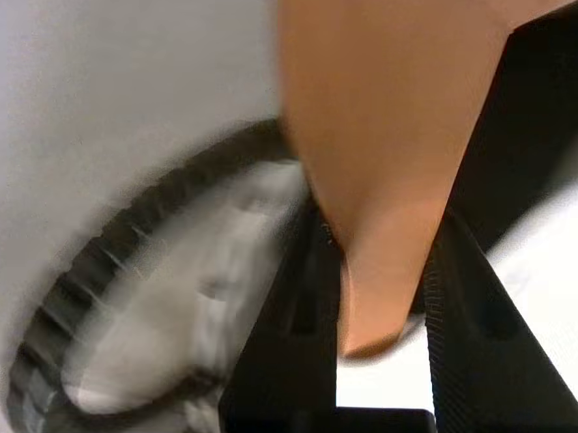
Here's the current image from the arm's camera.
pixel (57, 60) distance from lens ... 47.4 cm.
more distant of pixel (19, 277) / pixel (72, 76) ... Pixel (19, 277).
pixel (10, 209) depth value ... 54.3 cm.
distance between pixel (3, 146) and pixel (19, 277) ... 17.1 cm.
